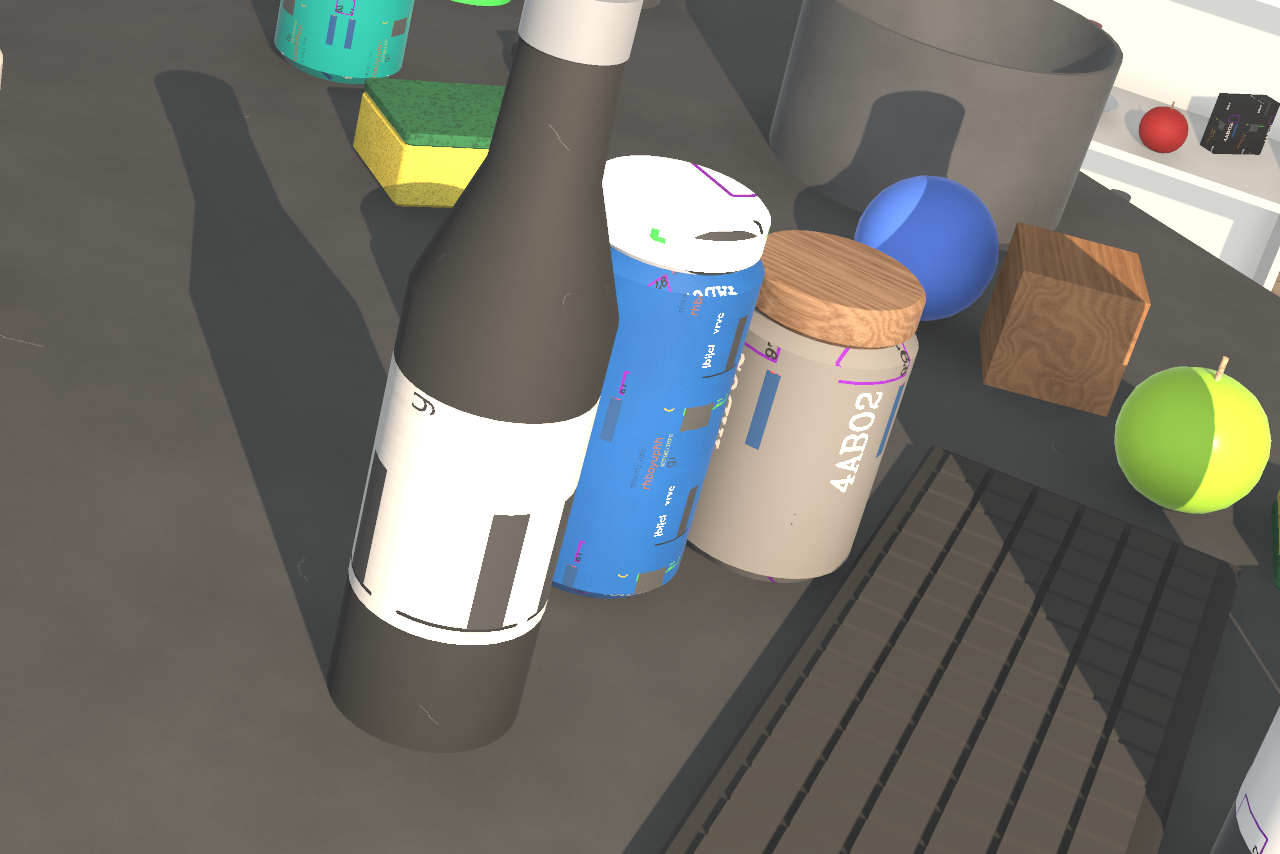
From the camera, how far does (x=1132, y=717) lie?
2.332 feet

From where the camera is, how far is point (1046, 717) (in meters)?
0.70

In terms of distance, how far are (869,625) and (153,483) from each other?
0.25 m

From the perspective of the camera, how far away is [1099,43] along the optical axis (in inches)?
45.36

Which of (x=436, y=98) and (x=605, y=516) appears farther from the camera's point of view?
(x=436, y=98)

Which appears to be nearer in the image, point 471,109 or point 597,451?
point 597,451

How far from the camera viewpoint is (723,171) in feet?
3.62

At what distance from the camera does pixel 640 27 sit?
1278 mm

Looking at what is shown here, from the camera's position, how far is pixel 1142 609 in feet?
2.54

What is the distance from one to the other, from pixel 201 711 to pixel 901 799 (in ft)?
0.69

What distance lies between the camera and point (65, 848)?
56.4 centimetres

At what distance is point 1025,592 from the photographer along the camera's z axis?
766mm

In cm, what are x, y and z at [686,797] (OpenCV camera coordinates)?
(1.4, 11.2, 64.5)

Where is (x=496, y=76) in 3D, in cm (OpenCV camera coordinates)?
(-7.7, -18.8, 114.7)

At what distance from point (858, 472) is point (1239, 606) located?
18.7 cm

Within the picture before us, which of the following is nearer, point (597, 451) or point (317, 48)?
point (597, 451)

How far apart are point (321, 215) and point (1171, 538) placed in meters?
0.39
